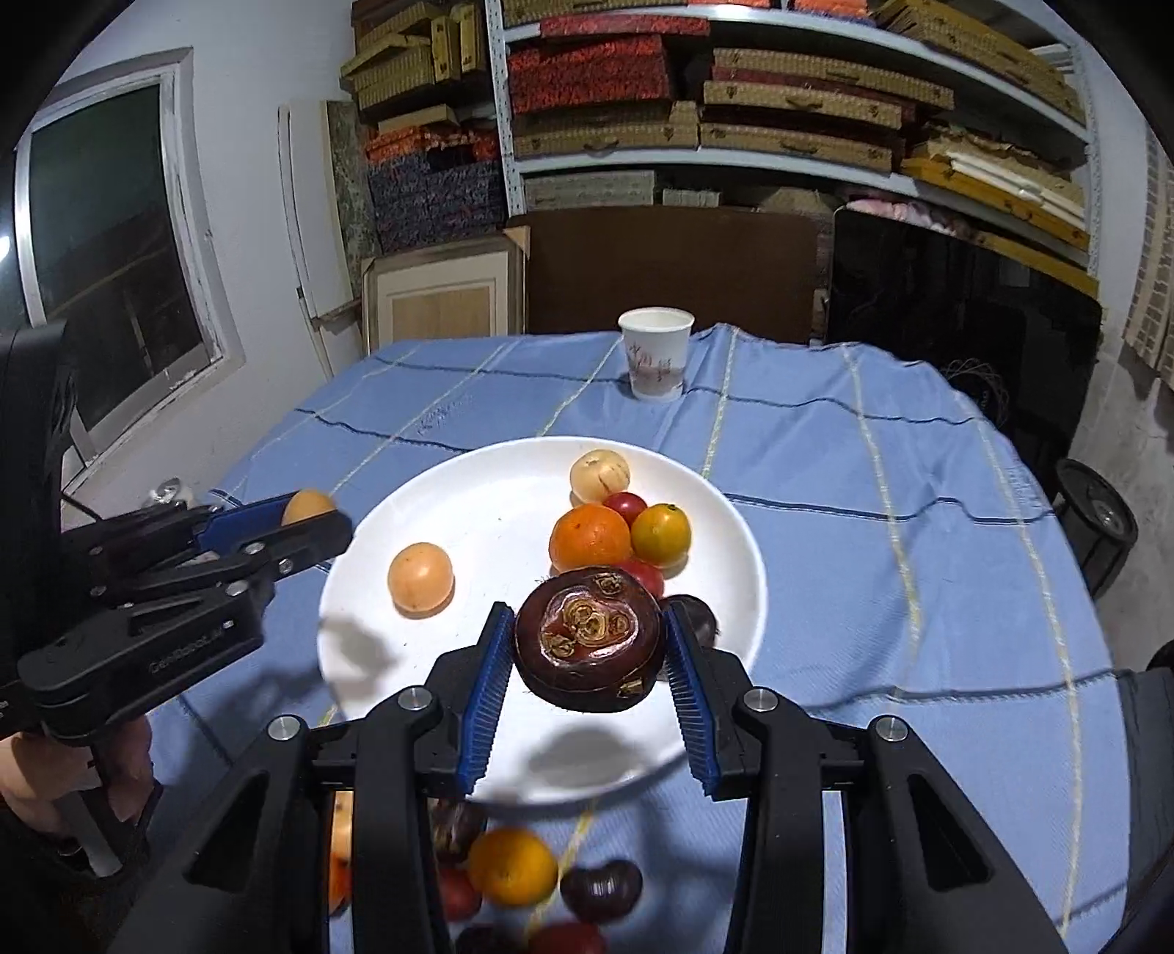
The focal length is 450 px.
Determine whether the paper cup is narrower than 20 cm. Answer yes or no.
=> Yes
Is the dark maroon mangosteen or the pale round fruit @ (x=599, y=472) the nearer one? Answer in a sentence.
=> Of the dark maroon mangosteen and the pale round fruit @ (x=599, y=472), the camera is closer to the dark maroon mangosteen.
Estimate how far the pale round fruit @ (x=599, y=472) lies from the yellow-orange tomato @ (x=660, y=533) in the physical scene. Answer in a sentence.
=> Between the yellow-orange tomato and the pale round fruit @ (x=599, y=472), the distance is 6.6 cm.
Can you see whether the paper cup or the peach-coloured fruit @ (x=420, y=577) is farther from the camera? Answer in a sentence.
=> Comparing the paper cup with the peach-coloured fruit @ (x=420, y=577), the object at greater depth is the paper cup.
